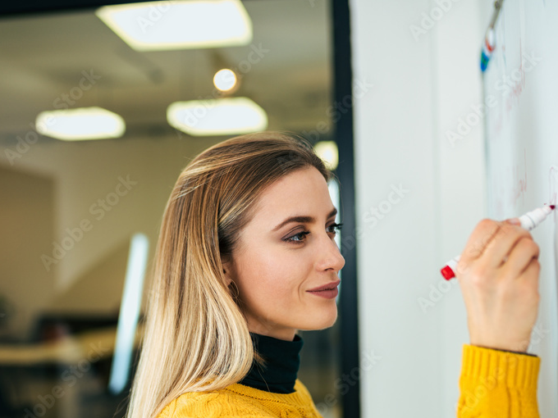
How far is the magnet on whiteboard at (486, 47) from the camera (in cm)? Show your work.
Endpoints: (494, 29), (481, 71)
Physical span ≈ 10.2 cm
Apparent span = √((494 − 481)² + (71 − 29)²) = 44 px
Focal length ≈ 550 px
Depth = focal length × physical span / apparent span = 550 × 10.2 / 44 = 127.5 cm
